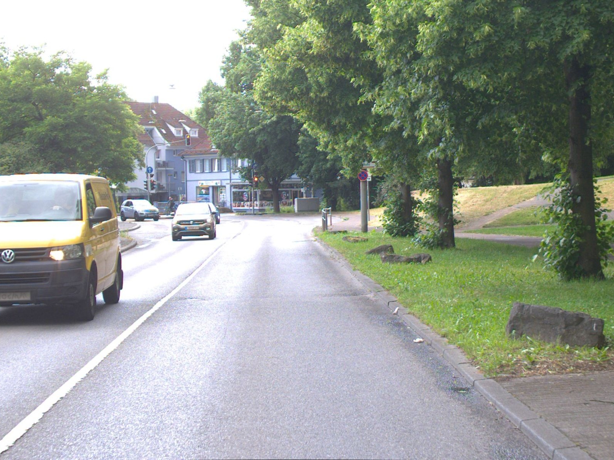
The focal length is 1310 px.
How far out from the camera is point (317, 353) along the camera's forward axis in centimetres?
1329

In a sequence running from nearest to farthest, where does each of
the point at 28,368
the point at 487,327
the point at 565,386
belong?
the point at 565,386
the point at 28,368
the point at 487,327

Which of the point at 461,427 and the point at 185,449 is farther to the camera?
the point at 461,427

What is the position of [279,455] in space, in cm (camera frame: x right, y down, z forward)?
(-17, 136, 796)

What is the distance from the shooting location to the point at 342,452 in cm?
809

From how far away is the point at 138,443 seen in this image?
8.55 meters

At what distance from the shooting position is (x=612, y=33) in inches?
644

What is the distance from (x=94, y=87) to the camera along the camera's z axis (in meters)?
50.1

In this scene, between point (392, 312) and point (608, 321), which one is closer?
point (608, 321)

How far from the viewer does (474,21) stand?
52.6 feet

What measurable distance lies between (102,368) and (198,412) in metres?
2.73

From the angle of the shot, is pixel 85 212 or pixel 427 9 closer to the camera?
pixel 427 9

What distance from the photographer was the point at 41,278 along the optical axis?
17.1 metres

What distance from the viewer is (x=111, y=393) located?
10.7 m

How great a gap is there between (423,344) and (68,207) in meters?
7.07

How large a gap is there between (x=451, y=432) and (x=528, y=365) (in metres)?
2.50

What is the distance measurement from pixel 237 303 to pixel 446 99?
14.5ft

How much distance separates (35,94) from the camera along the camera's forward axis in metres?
50.0

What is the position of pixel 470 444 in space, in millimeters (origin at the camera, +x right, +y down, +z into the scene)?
(1057, 1374, 8513)

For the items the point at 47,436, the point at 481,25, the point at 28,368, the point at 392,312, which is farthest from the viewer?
the point at 392,312

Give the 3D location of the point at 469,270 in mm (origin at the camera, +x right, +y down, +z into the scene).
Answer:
(2926, 722, 23685)

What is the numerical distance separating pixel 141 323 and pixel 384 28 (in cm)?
505

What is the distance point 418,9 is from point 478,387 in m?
6.91
